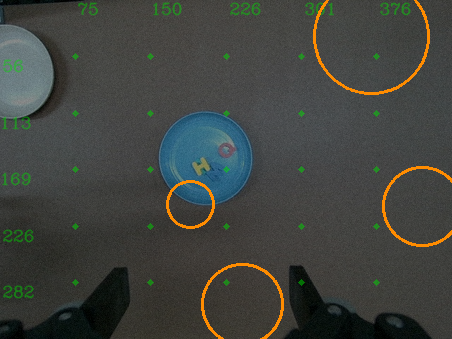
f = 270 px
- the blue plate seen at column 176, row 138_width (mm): 198
